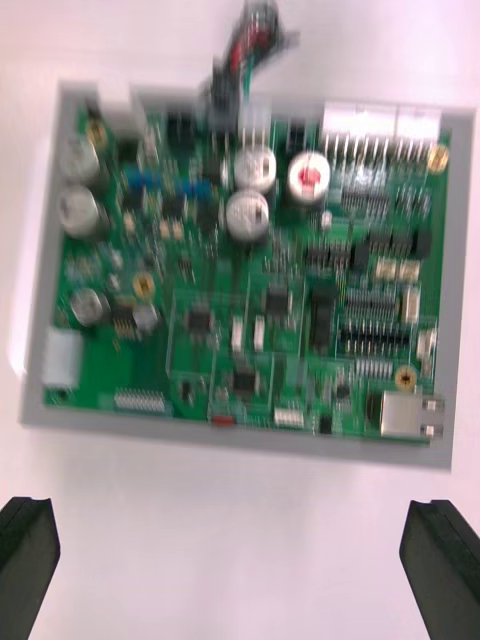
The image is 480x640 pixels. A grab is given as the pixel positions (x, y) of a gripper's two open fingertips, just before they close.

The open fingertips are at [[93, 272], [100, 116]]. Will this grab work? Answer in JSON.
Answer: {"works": false, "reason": "blocked"}

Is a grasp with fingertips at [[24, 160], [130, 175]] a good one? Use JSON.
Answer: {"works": true}

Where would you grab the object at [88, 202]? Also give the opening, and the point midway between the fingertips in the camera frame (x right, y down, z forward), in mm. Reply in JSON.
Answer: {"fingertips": [[72, 266], [82, 110]], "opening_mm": 71, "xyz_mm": [-71, -60, 177]}

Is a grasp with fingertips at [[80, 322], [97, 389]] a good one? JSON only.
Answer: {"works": false, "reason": "finger_hits_object"}

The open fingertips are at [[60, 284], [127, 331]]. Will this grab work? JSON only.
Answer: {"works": true}

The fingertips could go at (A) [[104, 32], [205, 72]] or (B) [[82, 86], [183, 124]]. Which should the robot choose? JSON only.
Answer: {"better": "B", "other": "misses"}

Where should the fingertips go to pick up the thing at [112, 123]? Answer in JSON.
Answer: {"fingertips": [[88, 103], [167, 115]]}

